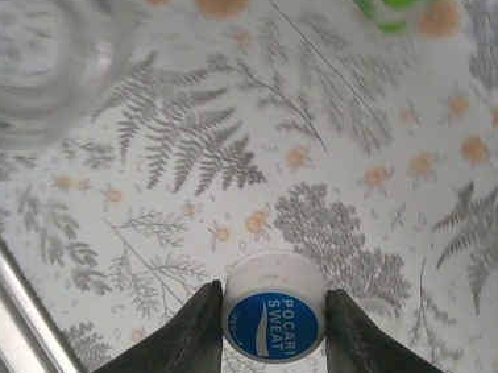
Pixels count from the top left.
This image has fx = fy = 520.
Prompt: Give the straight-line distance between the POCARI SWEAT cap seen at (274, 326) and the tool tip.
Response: 12 mm.

